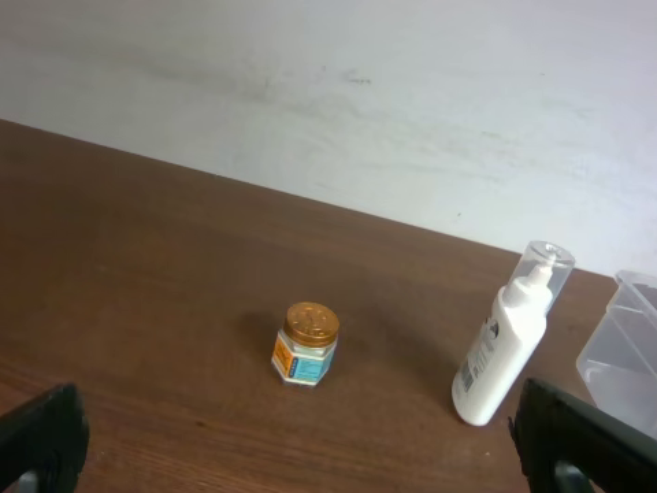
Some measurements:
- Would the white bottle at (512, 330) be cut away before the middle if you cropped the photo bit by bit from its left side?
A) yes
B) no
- B)
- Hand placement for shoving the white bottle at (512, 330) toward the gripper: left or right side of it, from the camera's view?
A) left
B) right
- B)
